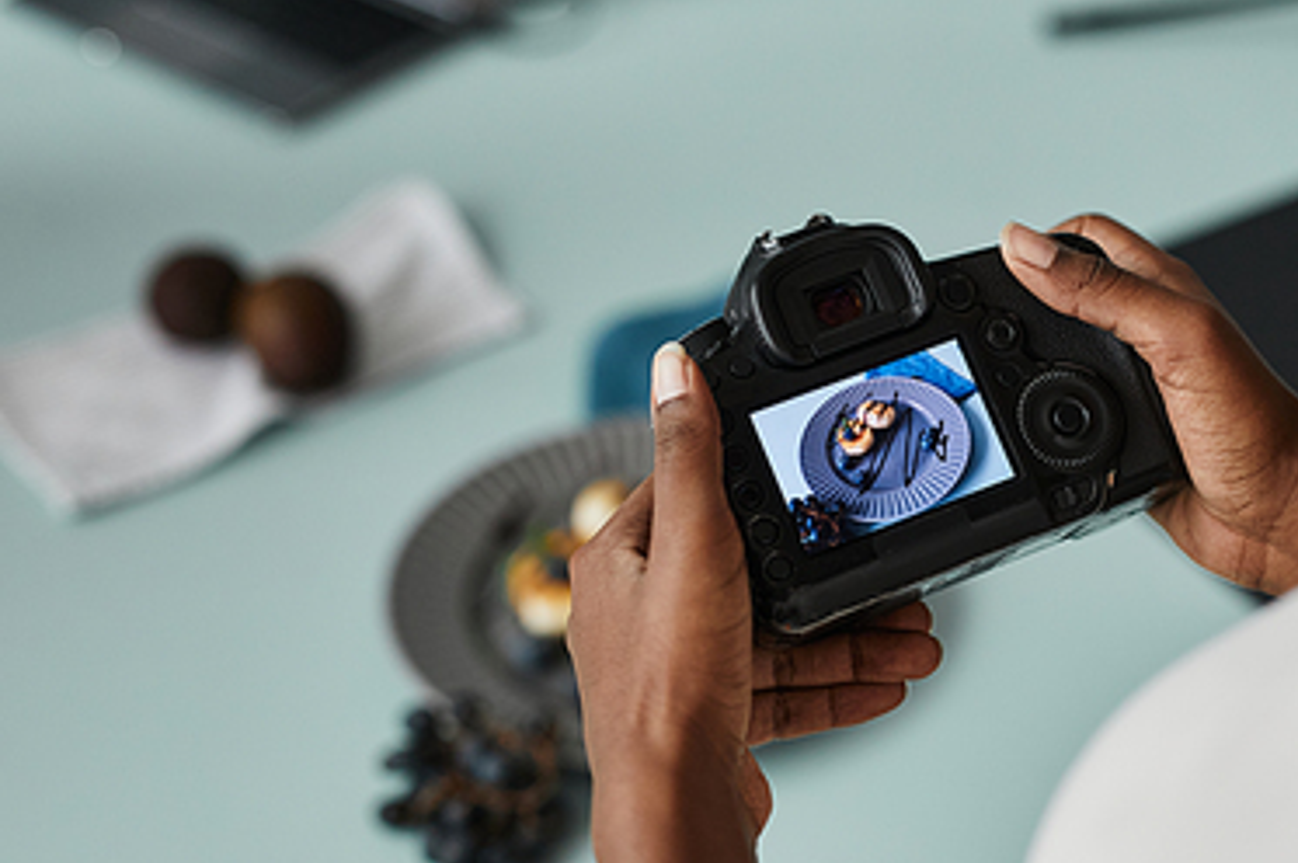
- Does the camera at (913, 422) stretch wider than 30 centimetres? Reply YES or NO.
- NO
- depth from camera for the dark plate at (471, 572)
- 105.1 centimetres
- For this image, determine the depth of the camera at (913, 422).
- 79.8 centimetres
